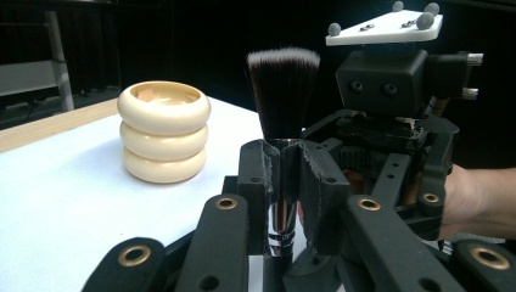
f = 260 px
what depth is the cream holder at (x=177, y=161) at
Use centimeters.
~30.1 cm.
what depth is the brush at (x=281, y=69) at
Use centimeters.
~8.2 cm.
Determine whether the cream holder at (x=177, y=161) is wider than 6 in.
No.
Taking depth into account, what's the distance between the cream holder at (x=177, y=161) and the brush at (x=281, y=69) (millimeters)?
~243 mm.
